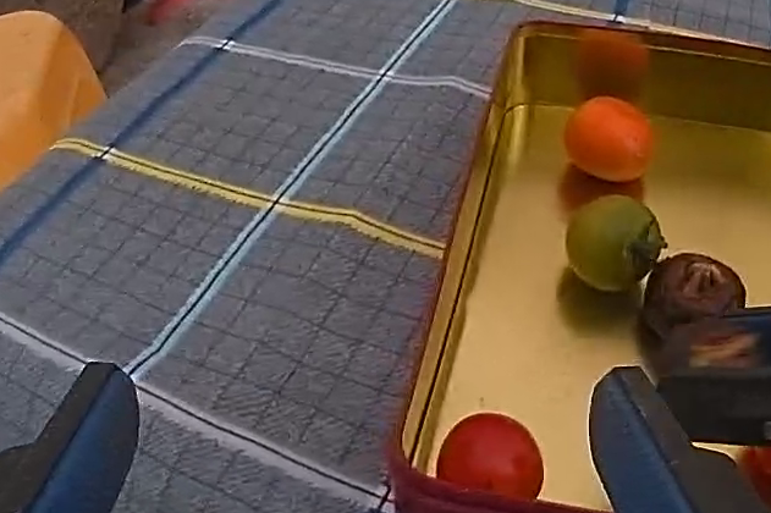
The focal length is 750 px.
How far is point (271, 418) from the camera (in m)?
0.248
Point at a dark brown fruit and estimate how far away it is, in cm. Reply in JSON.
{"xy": [694, 293], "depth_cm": 24.2}
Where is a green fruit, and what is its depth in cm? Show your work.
Location: (615, 241)
Opposite edges: (585, 285), (638, 201)
Size in the image = √((638 − 585)² + (285 − 201)²) = 99 px
Physical size ≈ 3.7 cm
Depth = focal length × physical size / size in the image = 750 × 3.7 / 99 = 28.0 cm
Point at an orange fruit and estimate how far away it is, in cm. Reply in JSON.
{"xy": [607, 138], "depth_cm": 30.5}
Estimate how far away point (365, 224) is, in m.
0.317
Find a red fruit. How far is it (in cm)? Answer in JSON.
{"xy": [489, 452], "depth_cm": 20.1}
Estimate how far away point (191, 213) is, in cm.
33.4
